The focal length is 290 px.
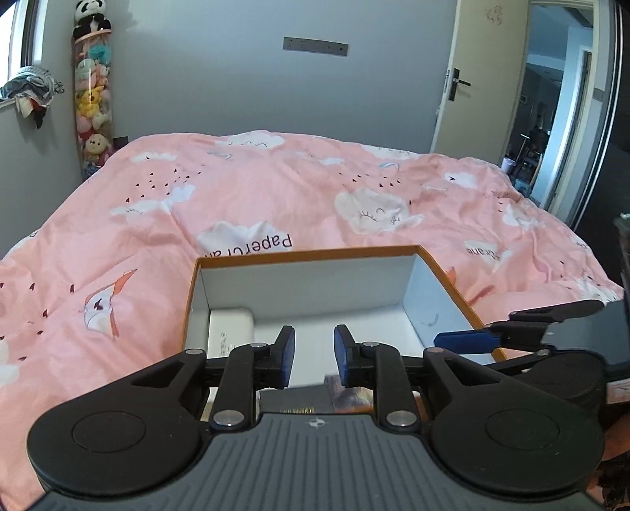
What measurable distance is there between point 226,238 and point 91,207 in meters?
0.41

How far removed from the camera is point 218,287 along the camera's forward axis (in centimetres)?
36.1

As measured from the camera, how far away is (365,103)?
1788 mm

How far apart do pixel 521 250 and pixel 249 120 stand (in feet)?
5.75

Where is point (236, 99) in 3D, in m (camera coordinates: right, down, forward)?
(-0.520, -1.059, 1.652)

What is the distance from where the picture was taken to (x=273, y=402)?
0.884 feet

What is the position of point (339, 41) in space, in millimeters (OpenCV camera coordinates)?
(149, -1448, 1517)

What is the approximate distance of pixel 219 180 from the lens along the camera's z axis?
0.56 m

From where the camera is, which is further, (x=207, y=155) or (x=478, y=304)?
(x=207, y=155)

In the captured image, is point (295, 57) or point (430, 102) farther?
point (430, 102)

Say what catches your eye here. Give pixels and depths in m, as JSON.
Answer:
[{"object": "pink cloud-print duvet", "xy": [276, 189], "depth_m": 0.550}, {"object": "white case", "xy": [230, 332], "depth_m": 0.350}, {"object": "open door", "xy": [492, 87], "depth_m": 1.661}]

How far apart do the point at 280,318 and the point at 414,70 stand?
202.6 cm

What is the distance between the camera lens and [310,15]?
4.551 ft

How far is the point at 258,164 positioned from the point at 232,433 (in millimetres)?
618

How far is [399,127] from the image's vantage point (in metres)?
1.90

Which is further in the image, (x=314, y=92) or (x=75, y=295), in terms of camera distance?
(x=314, y=92)

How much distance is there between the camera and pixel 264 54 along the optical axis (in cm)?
150.9

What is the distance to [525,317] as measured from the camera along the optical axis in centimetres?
16.6
